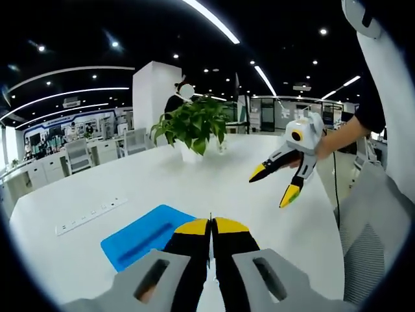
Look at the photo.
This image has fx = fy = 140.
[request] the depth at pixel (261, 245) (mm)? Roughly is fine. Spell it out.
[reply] Two hundred five millimetres
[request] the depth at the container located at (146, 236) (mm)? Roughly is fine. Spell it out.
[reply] Two hundred twenty-two millimetres
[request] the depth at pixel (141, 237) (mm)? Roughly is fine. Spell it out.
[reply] Two hundred thirteen millimetres
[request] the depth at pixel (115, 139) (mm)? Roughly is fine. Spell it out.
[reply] Two thousand one hundred thirty-five millimetres
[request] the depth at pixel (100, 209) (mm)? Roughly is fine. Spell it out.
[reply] Two hundred ninety-four millimetres
